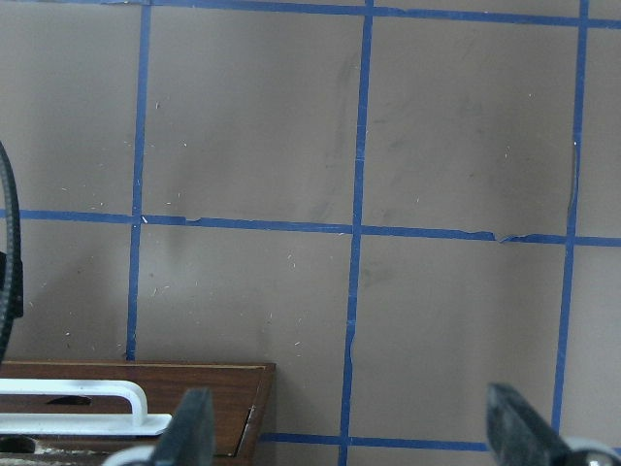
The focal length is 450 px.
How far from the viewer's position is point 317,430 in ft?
1.664

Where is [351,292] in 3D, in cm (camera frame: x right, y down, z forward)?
(4.5, 6.5, 50.2)

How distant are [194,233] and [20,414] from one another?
0.227 metres

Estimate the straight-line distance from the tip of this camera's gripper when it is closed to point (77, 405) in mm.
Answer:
343

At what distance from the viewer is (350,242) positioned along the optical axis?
1.641ft

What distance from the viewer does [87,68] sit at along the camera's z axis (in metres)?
0.493

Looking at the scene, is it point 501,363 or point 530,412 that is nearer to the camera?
point 530,412

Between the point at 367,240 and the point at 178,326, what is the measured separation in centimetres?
23.2

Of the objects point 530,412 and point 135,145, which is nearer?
point 530,412

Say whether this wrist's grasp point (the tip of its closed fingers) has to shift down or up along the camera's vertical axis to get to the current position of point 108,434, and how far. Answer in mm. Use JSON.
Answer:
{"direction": "down", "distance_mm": 97}

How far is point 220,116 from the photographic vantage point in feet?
1.624

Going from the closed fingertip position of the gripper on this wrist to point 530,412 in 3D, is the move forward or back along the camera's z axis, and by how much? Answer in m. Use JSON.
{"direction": "back", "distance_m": 0.037}

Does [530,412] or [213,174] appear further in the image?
[213,174]

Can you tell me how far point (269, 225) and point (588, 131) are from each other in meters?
0.368

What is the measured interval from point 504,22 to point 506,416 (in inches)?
19.11

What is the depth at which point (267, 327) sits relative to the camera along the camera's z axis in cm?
50.3

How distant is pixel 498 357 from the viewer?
1.657 ft

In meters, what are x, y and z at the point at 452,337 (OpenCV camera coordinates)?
(0.158, 0.115, 0.504)

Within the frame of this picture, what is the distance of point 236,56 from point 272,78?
0.045 meters

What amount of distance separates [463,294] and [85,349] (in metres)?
0.426

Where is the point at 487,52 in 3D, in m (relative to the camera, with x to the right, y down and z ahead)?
(0.193, -0.199, 0.493)

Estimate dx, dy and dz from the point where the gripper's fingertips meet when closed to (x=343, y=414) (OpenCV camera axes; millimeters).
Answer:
(23, 144, 346)

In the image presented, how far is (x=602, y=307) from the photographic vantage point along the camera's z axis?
503 mm

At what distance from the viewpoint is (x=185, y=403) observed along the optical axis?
0.441 ft

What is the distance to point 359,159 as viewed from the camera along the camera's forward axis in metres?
0.497
